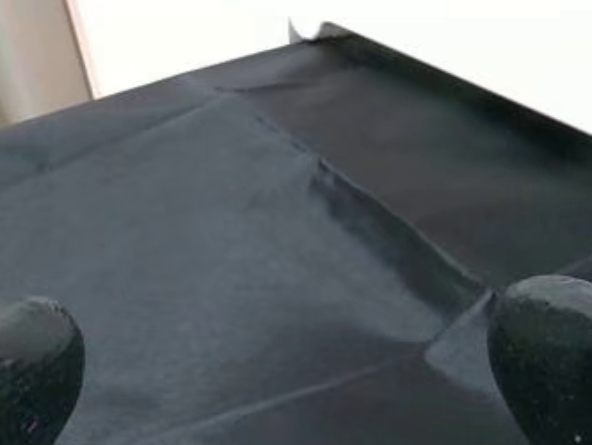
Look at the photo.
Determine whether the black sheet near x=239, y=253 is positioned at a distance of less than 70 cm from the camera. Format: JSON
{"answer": true}

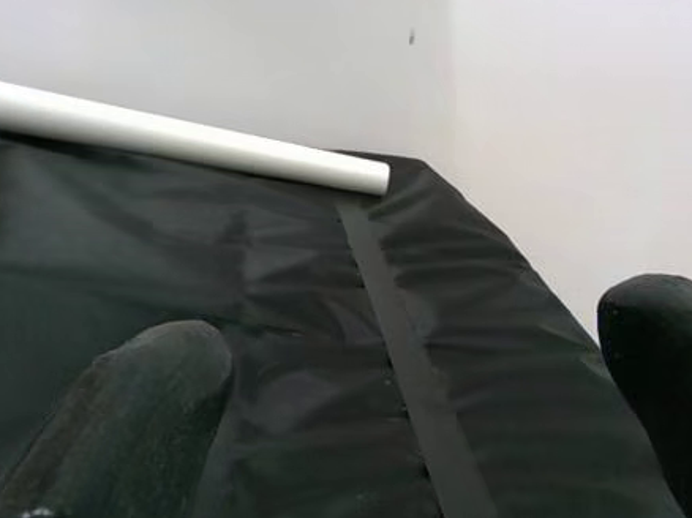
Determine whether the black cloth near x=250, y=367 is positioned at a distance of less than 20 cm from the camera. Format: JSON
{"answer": false}

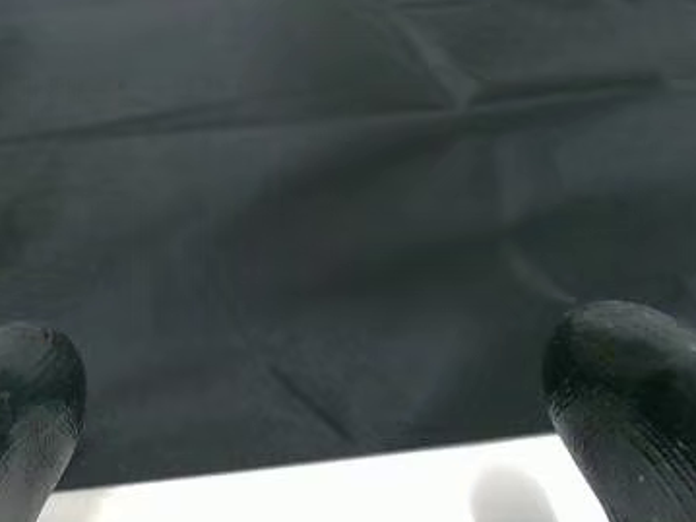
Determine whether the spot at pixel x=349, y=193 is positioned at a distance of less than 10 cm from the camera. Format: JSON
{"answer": false}

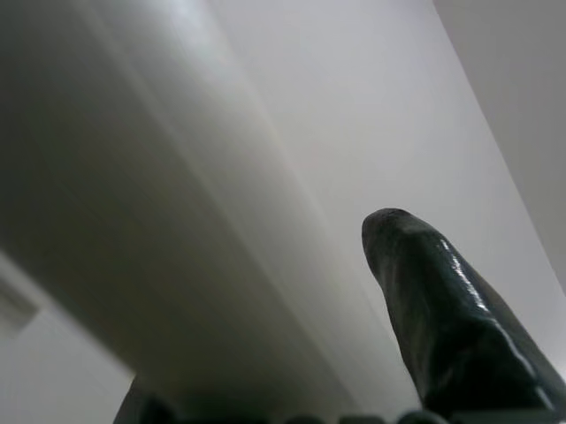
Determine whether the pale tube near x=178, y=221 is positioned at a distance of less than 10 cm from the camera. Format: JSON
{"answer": true}

